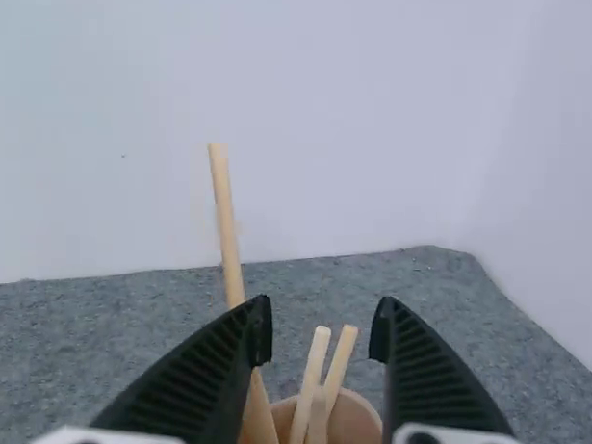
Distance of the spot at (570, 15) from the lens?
about 405 millimeters
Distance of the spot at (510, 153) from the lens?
about 489 millimeters
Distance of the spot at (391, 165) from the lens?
about 489 millimeters
